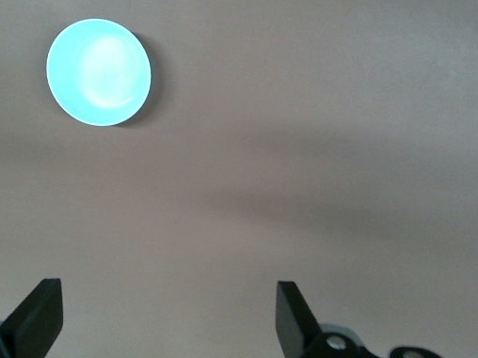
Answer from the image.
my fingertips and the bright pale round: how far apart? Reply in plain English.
The bright pale round is 13.7 inches away.

